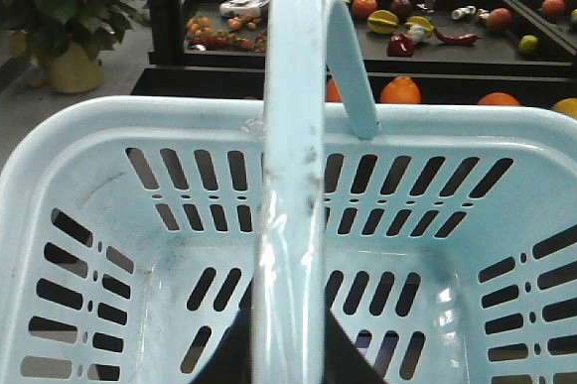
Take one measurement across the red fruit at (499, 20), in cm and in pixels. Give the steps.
Actual size ≈ 8.1 cm
Opposite edges: (486, 20), (511, 20)
Size in the image = 511 − 486 = 25 px
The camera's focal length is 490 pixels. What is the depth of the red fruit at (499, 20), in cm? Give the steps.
Distance = focal length × actual size / size in the image = 490 × 8.1 / 25 = 158.8 cm
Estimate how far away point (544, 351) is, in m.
0.247
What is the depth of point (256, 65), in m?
1.265
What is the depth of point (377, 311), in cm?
32.9
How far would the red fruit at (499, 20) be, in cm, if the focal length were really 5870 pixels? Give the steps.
Distance = focal length × actual size / size in the image = 5870 × 8.1 / 25 = 1901.9 cm
